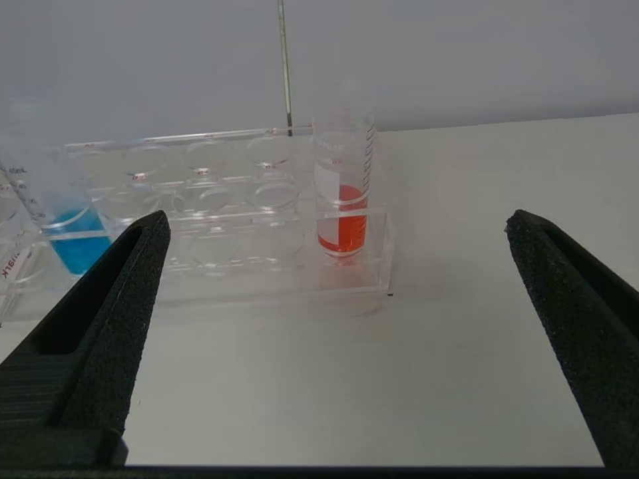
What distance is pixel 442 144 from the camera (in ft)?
1.250

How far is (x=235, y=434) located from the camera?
0.229m

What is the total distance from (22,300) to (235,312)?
0.149m

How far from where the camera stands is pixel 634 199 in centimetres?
33.4

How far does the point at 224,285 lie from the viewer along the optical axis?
29.4 cm

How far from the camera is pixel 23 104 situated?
1.130 ft

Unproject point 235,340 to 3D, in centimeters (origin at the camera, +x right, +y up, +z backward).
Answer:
(-5.2, -6.3, -26.6)

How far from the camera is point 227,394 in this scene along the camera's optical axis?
24.3 centimetres

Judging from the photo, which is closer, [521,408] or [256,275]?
[521,408]

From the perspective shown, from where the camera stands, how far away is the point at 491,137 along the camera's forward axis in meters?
0.386

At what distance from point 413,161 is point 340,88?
89mm

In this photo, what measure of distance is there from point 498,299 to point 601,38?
25.5cm

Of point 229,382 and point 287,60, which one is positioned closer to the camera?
point 229,382

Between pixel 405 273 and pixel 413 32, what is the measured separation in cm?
19.5

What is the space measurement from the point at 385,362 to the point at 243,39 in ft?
0.851

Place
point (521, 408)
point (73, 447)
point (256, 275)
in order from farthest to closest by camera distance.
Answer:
point (256, 275)
point (521, 408)
point (73, 447)

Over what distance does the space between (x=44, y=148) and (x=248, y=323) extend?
150 millimetres

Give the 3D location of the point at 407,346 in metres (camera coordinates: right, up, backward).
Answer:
(0.052, -0.064, -0.259)

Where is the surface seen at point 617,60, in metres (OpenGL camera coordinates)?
(0.261, 0.157, -0.382)

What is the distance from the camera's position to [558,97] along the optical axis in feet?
1.318

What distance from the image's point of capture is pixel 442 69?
369 millimetres

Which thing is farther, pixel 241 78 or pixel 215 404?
pixel 241 78

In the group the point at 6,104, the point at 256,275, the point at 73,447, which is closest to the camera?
the point at 73,447
